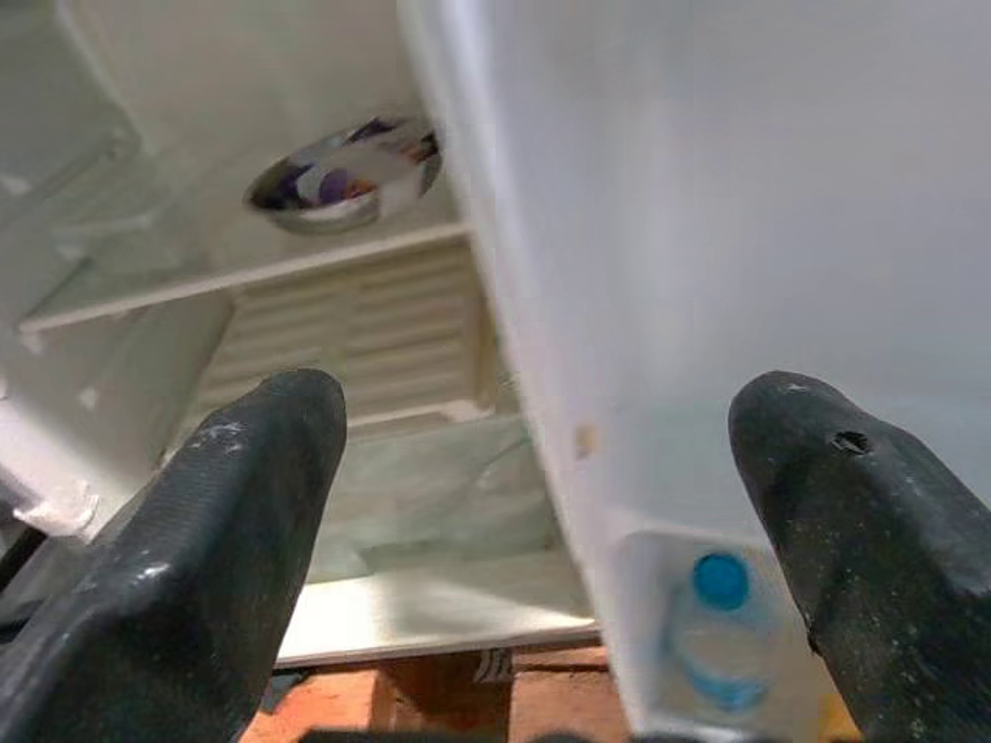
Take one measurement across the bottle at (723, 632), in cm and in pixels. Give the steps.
Real size ≈ 6.0 cm
Opposite edges: (671, 627), (774, 638)
Size in pixels = √((774 - 671)² + (638 - 627)²) = 104 px
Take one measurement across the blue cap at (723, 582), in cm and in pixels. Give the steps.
Real size ≈ 2.9 cm
Opposite edges: (692, 582), (748, 582)
Size in pixels = 748 - 692 = 56 px
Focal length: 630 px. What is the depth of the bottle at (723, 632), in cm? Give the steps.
Depth = focal length × real size / size in pixels = 630 × 6.0 / 104 = 36.3 cm
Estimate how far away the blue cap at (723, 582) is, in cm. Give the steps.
Depth = focal length × real size / size in pixels = 630 × 2.9 / 56 = 32.6 cm
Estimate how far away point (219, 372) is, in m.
0.618
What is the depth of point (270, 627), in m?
0.072
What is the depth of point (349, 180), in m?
0.433
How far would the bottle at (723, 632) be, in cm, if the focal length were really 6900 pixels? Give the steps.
Depth = focal length × real size / size in pixels = 6900 × 6.0 / 104 = 398.1 cm
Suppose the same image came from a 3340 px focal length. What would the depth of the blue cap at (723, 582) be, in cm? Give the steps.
Depth = focal length × real size / size in pixels = 3340 × 2.9 / 56 = 173.0 cm
